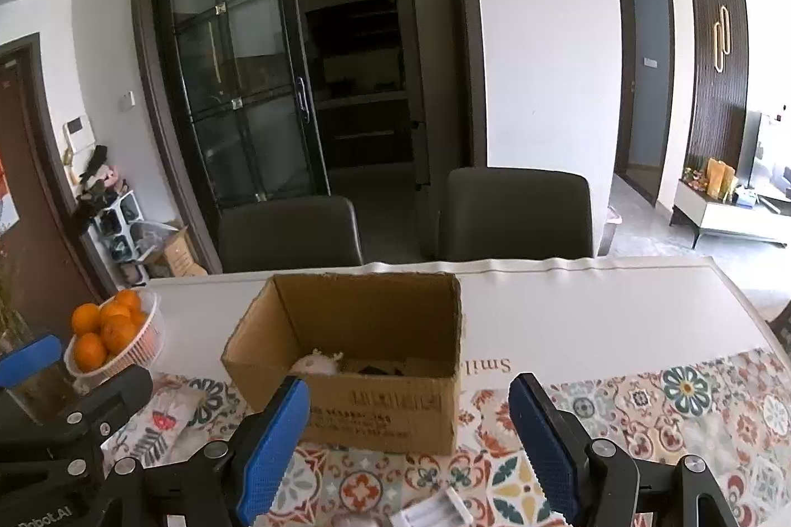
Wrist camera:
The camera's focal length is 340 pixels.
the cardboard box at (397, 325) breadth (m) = 0.198
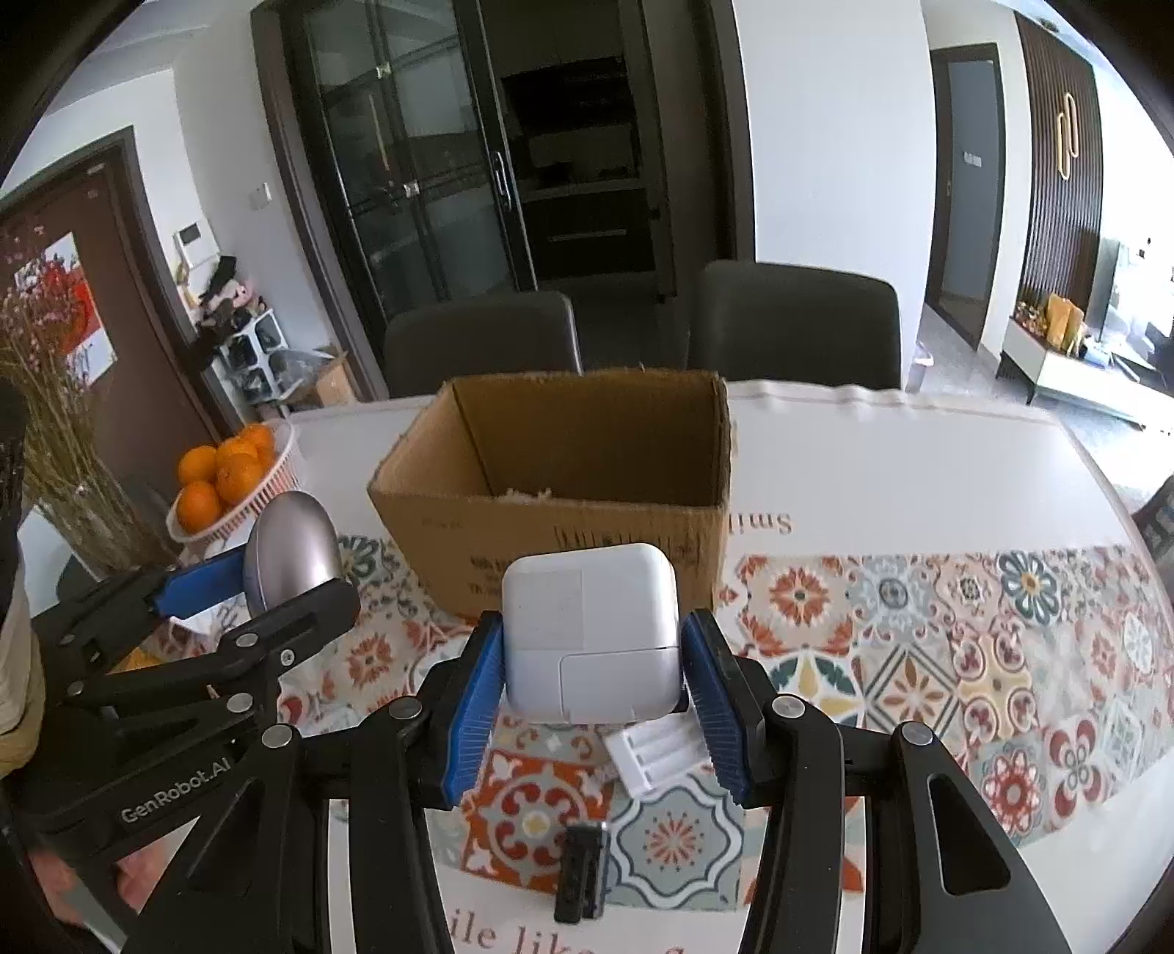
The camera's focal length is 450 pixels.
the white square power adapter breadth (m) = 0.042
